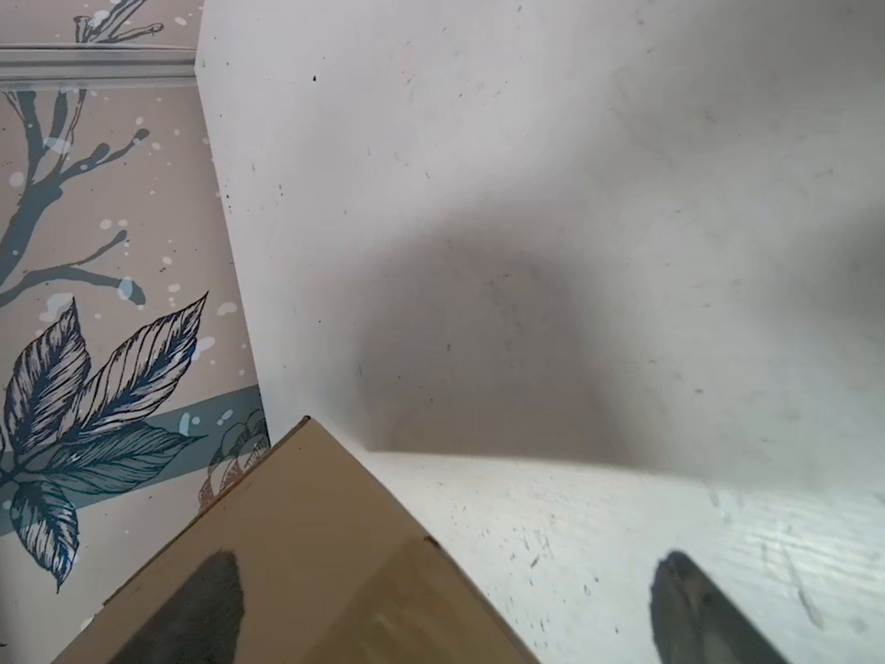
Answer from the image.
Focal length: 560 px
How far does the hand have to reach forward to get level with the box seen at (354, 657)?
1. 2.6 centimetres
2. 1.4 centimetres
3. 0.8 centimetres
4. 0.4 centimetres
1. 2.6 centimetres
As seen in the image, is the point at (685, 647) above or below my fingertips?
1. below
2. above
1. below
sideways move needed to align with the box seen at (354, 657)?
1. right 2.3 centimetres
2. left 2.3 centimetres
2. left 2.3 centimetres
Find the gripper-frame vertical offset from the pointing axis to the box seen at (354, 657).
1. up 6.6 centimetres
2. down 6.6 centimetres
2. down 6.6 centimetres
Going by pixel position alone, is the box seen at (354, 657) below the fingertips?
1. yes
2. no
1. yes
